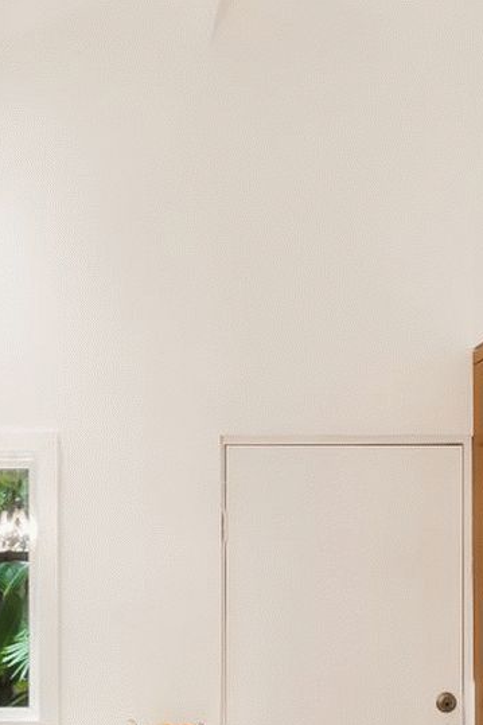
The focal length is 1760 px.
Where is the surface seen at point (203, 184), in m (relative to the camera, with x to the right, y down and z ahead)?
(-0.13, -0.61, 6.14)

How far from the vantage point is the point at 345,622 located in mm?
5958

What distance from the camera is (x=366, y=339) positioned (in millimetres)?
6091

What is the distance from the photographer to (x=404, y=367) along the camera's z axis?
6.08 m

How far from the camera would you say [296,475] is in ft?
19.8

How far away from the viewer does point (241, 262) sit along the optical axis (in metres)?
6.11

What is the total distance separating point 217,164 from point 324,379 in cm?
83

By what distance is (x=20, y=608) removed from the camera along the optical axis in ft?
19.6

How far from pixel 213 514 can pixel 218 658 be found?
493 millimetres

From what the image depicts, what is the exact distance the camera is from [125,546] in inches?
235

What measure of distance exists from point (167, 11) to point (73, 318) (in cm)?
110

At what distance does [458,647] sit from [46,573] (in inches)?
56.2

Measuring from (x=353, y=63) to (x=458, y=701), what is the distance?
7.30 feet

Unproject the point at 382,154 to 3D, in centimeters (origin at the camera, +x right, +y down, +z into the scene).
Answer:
(48, -71, 619)

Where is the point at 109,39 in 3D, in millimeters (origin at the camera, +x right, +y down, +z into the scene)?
(-457, -1106, 6165)

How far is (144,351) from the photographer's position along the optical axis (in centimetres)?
606

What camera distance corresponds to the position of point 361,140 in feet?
20.3

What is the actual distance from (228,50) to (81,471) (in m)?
1.54
